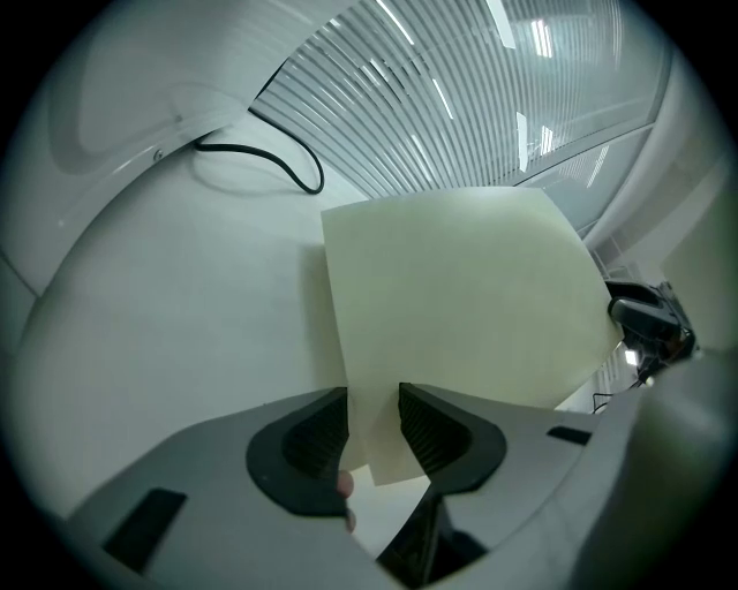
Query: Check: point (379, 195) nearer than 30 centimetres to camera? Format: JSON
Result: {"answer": false}
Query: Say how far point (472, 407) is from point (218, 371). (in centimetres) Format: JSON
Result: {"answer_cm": 13}
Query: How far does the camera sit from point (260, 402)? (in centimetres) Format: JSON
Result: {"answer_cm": 9}
